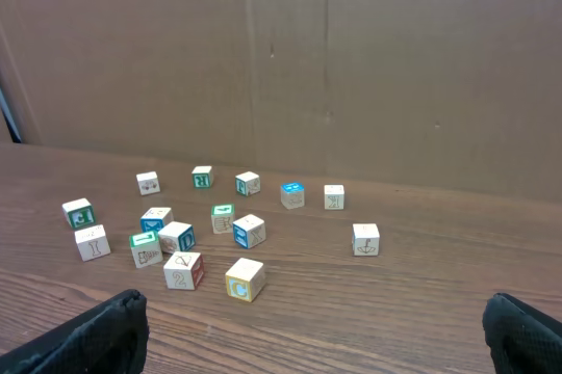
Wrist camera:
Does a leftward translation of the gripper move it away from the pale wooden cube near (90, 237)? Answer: no
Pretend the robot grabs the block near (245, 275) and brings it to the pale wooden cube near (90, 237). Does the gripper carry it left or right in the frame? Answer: left
